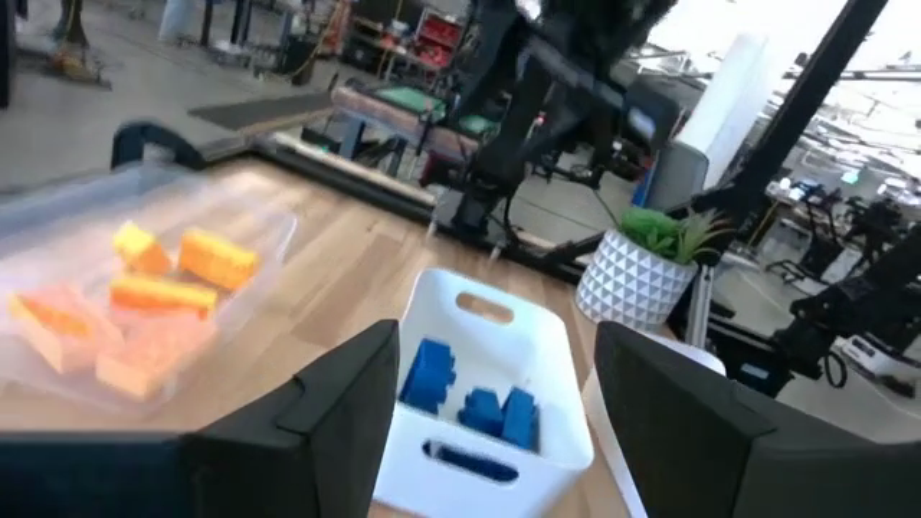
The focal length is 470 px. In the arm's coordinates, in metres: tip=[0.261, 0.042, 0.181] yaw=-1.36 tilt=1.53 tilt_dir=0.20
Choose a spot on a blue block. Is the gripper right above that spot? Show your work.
Blue block: pixel (520, 410)
Where the gripper would land: below the picture
Gap right in the picture ≈ 0.090 m
Gap up in the picture ≈ 0.193 m
Picture right, in the arm's axes = (cos(yaw), sin(yaw)) = (cos(-1.36), sin(-1.36)) = (0.209, -0.978)
Picture up, in the arm's axes = (-sin(yaw), cos(yaw)) = (0.978, 0.209)
Move = gap right * picture right + gap up * picture up = 0.090 * (0.209, -0.978) + 0.193 * (0.978, 0.209) = (0.208, -0.048) m
New position = tip + move = (0.261, 0.042) + (0.208, -0.048) = (0.469, -0.006) m
Length of the move = sqrt(0.208^2 + (-0.048)^2) = 0.213 m
Lined up (within 0.02 m)? 0.213 >= 0.02, so no
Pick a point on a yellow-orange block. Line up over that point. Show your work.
Yellow-orange block: pixel (216, 259)
Where the gripper would land: below the picture
Gap right in the picture ≈ -0.184 m
Gap up in the picture ≈ 0.280 m
Picture right, in the arm's axes = (cos(yaw), sin(yaw)) = (cos(-1.36), sin(-1.36)) = (0.209, -0.978)
Picture up, in the arm's axes = (-sin(yaw), cos(yaw)) = (0.978, 0.209)
Move = gap right * picture right + gap up * picture up = -0.184 * (0.209, -0.978) + 0.280 * (0.978, 0.209) = (0.235, 0.238) m
New position = tip + move = (0.261, 0.042) + (0.235, 0.238) = (0.496, 0.280) m
Length of the move = sqrt(0.235^2 + 0.238^2) = 0.334 m
Lined up before the move (within 0.02 m)? 0.334 >= 0.02, so no
